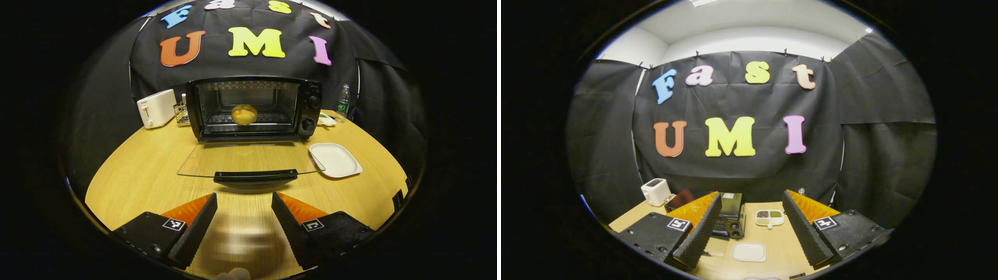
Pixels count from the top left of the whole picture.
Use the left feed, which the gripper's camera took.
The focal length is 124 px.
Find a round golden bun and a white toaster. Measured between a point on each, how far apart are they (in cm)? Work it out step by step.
Round golden bun: at (243, 114), depth ≈ 28.3 cm
White toaster: at (156, 107), depth ≈ 37.1 cm
Difference in the image plane ≈ 35.9 cm
Depth difference = 37.1 − 28.3 = 8.8 cm
Total distance = √(difference in the image plane² + depth difference²) = √(35.9² + 8.8²) = 37.0 cm
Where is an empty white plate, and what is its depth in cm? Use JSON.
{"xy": [335, 160], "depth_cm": 25.3}
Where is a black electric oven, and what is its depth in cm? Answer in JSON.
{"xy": [311, 101], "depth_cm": 24.5}
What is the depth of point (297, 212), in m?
0.090
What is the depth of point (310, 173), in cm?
22.9
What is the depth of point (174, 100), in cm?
51.9
